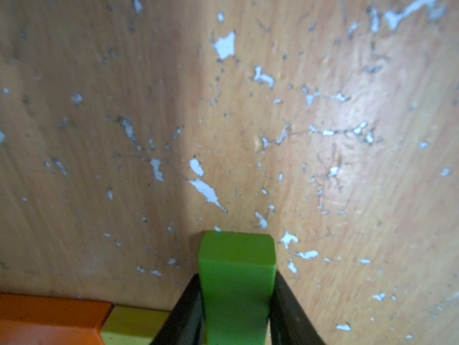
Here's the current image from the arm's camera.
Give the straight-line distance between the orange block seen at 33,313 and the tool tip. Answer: 113 mm away.
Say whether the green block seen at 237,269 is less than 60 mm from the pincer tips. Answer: yep
